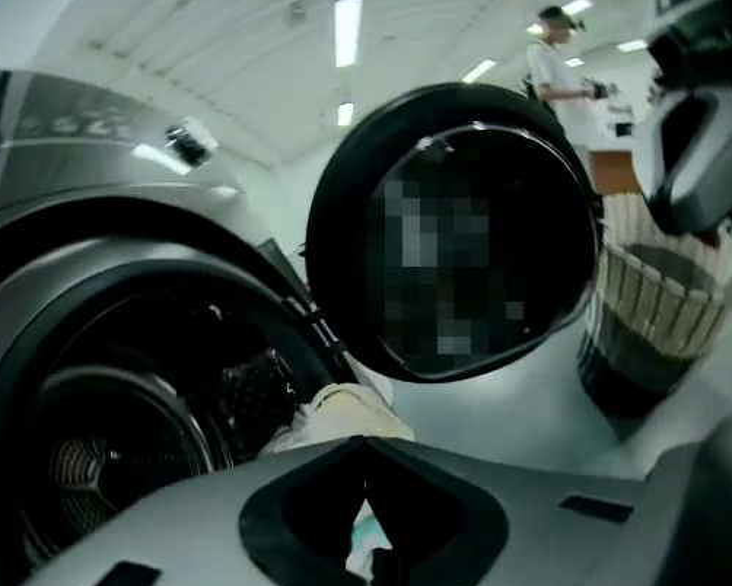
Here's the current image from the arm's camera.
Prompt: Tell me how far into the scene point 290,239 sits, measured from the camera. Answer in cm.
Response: 400.7 centimetres

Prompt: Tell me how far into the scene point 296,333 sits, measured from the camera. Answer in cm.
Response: 29.0 centimetres

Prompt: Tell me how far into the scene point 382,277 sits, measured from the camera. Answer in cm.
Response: 29.9 centimetres

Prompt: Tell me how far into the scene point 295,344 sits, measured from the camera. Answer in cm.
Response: 29.8 centimetres

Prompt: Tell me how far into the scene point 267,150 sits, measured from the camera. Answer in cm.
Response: 439.7 centimetres

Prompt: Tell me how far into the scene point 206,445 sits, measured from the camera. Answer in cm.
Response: 39.1 centimetres

